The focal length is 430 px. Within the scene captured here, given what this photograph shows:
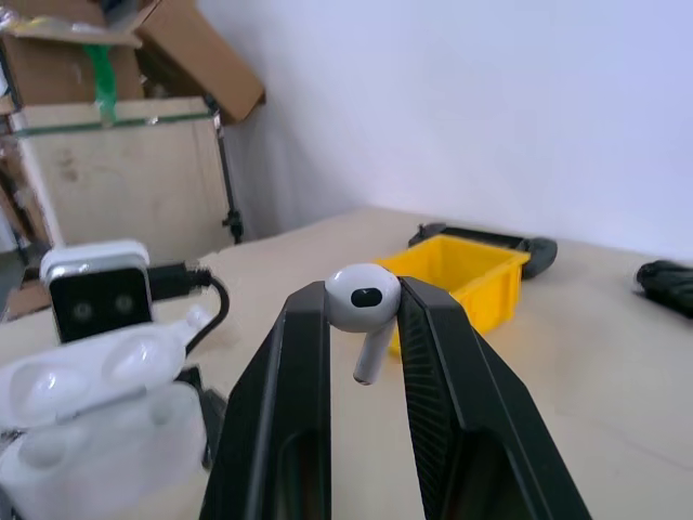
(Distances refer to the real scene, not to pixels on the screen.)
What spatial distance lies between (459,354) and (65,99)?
1.064m

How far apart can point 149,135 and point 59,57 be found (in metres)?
0.217

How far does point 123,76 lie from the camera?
92.0 cm

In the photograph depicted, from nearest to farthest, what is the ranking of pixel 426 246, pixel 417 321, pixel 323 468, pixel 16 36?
pixel 323 468 → pixel 417 321 → pixel 426 246 → pixel 16 36

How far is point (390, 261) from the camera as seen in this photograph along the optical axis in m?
0.485

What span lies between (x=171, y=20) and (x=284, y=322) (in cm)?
107.5

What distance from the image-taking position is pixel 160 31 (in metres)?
0.923

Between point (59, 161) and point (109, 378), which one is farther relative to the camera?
point (59, 161)

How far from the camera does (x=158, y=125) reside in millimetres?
966

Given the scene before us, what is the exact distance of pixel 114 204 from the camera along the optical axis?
952 millimetres

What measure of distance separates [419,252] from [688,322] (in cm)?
29.4

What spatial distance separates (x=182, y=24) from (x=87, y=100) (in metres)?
0.268

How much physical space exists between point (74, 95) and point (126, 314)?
902 mm

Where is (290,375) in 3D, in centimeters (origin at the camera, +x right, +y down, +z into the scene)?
(-0.7, 1.8, 6.4)

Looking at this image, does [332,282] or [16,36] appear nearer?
[332,282]

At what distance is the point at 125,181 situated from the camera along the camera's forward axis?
0.954 meters

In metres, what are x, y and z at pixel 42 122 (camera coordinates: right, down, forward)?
(-0.602, -0.276, 0.855)

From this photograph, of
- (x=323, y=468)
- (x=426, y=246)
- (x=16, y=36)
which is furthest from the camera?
(x=16, y=36)

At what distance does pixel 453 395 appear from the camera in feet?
0.202

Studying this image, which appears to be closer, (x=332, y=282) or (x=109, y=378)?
(x=332, y=282)

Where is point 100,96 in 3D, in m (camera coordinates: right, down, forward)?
(-0.506, -0.342, 0.892)

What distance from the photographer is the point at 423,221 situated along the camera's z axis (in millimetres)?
858

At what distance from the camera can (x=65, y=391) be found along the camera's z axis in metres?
0.145
